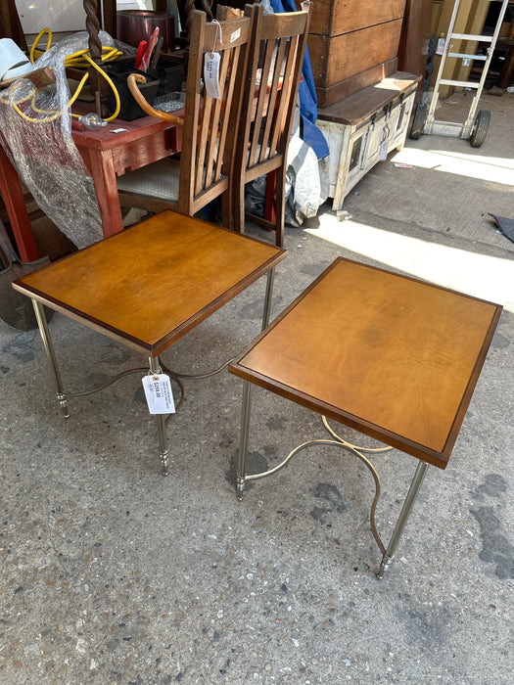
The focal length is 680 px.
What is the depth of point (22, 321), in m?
2.44
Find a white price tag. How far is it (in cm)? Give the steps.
Location: (211, 74)
Endpoints: (210, 52), (212, 97)
Size in pixels = √((212 - 210)² + (97 - 52)²) = 45 px
Actual size ≈ 13.4 cm
Distance = focal length · actual size / size in pixels = 680 · 13.4 / 45 = 202.5 cm
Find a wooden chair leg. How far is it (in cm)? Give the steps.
Location: (280, 205)
Endpoints: (279, 247), (282, 164)
Size in pixels = √((282 - 279)² + (247 - 164)²) = 83 px
Actual size ≈ 34.0 cm
Distance = focal length · actual size / size in pixels = 680 · 34.0 / 83 = 278.6 cm
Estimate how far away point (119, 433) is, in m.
2.10
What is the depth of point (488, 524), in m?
1.91
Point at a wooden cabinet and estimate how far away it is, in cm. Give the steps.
Location: (365, 130)
Endpoints: (329, 196), (405, 72)
Size in pixels = √((405 - 329)² + (196 - 72)²) = 145 px
Actual size ≈ 73.4 cm
Distance = focal length · actual size / size in pixels = 680 · 73.4 / 145 = 344.2 cm
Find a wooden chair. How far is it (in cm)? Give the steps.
Location: (198, 128)
Endpoints: (168, 206), (243, 17)
Size in pixels = √((243 - 168)² + (206 - 17)²) = 203 px
Actual size ≈ 66.9 cm
Distance = focal length · actual size / size in pixels = 680 · 66.9 / 203 = 224.1 cm
